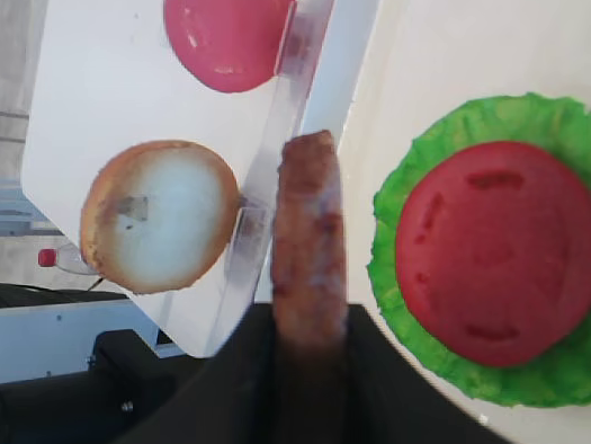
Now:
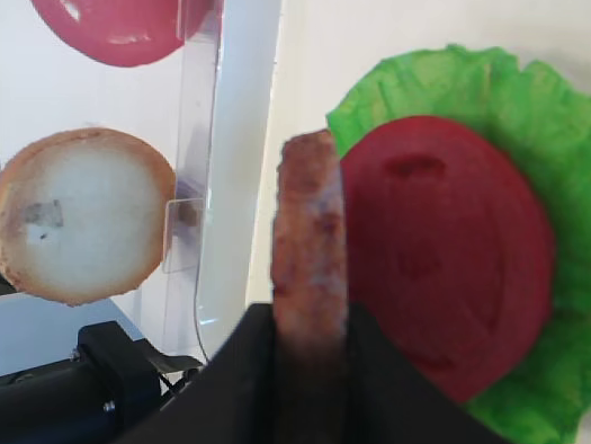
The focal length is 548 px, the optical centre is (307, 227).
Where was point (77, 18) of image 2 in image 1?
[195, 48]
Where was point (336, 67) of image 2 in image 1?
[410, 107]
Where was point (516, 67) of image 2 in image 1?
[582, 111]
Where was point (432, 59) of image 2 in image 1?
[512, 102]
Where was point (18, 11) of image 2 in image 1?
[73, 39]
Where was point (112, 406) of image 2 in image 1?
[130, 406]
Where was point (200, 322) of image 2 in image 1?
hidden
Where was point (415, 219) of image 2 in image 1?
[493, 219]
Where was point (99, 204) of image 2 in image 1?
[177, 205]
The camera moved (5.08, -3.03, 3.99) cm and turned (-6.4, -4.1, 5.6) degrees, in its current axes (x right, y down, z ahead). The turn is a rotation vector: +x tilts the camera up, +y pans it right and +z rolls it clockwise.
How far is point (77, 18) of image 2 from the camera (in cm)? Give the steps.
Match in image 1: (195, 48)
Lens distortion: small
With the camera's turn undone = (195, 48) rotated by (6.4, 4.1, -5.6) degrees = (211, -9)
Disparity in x = 211 - 77 = 134 px
Pixels from centre = 211 - 307 = -96 px
Depth = (focal length * move right - pixels from centre * move ahead) / disparity = (548 * 5.08 - (-96) * 3.99) / 134 = (2783.84 - (-383.04)) / 134 = 3166.88 / 134 = 23.6 cm
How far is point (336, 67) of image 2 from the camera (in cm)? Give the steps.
Match in image 1: (410, 107)
Lens distortion: small
With the camera's turn undone = (410, 107) rotated by (6.4, 4.1, -5.6) degrees = (439, 26)
Disparity in x = 439 - 336 = 103 px
Pixels from centre = 439 - 307 = 132 px
Depth = (focal length * move right - pixels from centre * move ahead) / disparity = (548 * 5.08 - 132 * 3.99) / 103 = (2783.84 - 526.68) / 103 = 2257.16 / 103 = 21.9 cm
